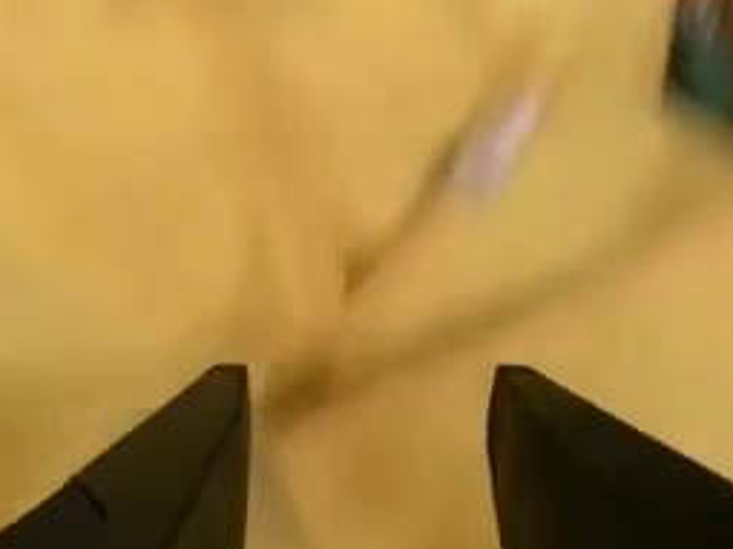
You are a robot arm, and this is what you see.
Looking through the camera, the spot at x=582, y=446 is about 0.083 m away.
The front-to-back separation from the spot at x=107, y=392 back to the spot at x=495, y=248 is 0.031 m.
Looking at the spot at x=515, y=234 and the spot at x=93, y=544, the camera sits closer to the spot at x=93, y=544.
The photo places the spot at x=47, y=510 at a depth of 0.067 m.
